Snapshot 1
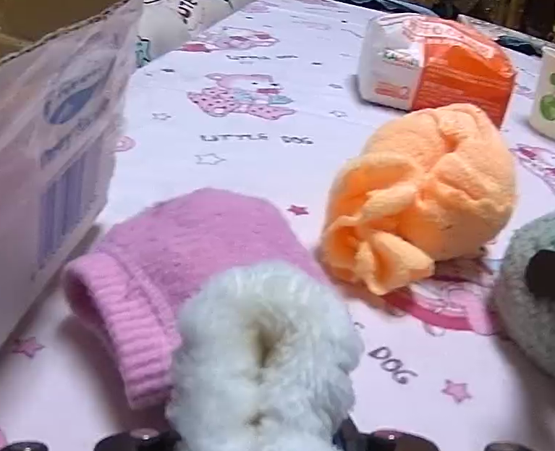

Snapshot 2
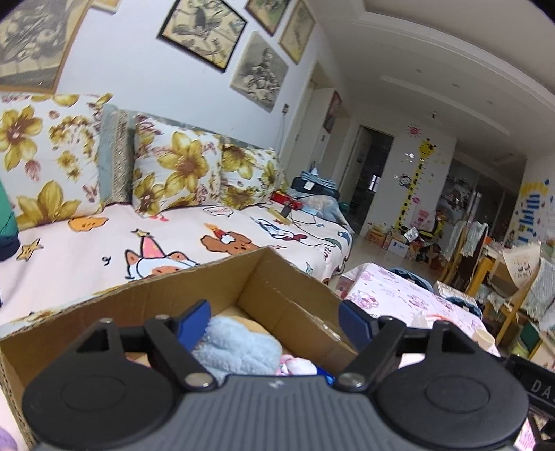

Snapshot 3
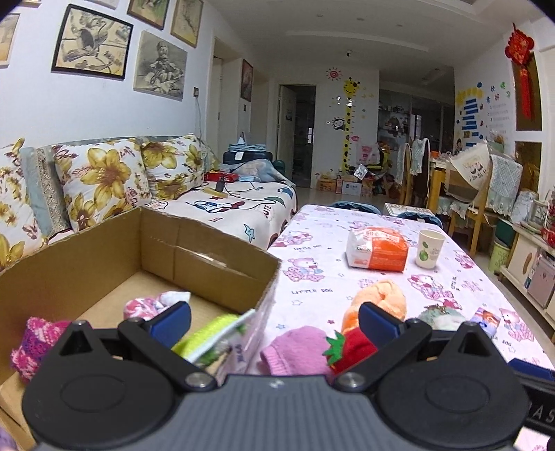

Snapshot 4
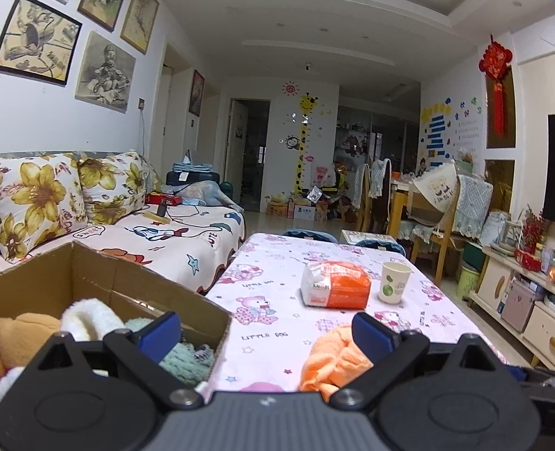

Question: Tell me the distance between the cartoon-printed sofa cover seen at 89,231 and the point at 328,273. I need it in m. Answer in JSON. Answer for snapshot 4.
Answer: {"result_m": 0.943}

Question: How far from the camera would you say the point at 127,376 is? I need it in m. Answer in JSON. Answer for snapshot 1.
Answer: {"result_m": 0.128}

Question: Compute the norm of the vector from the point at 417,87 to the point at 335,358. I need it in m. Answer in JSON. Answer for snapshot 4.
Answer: {"result_m": 3.729}

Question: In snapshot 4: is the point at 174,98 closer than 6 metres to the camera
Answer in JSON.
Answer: {"result": true}

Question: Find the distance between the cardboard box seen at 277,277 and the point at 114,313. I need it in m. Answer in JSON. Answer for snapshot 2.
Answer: {"result_m": 0.177}

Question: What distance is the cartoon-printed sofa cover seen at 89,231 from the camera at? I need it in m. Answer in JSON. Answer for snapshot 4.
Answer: {"result_m": 0.920}

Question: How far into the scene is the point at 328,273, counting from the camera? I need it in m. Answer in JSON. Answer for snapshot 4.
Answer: {"result_m": 0.462}

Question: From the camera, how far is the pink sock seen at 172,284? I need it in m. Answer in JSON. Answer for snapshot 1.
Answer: {"result_m": 0.142}

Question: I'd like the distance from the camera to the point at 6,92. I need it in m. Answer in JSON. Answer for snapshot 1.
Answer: {"result_m": 0.099}

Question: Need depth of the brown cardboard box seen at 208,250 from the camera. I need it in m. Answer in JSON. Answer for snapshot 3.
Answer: {"result_m": 0.277}

